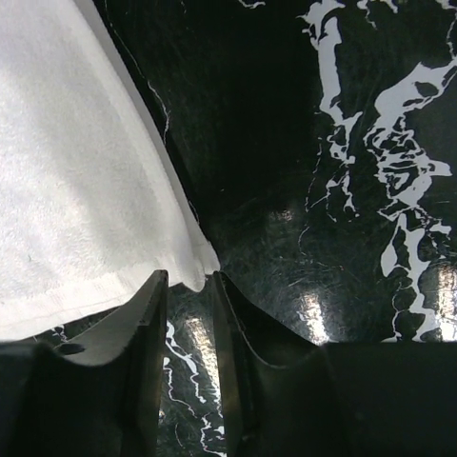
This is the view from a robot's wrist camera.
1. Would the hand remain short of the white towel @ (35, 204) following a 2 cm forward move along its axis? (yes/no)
yes
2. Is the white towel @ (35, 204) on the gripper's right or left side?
left
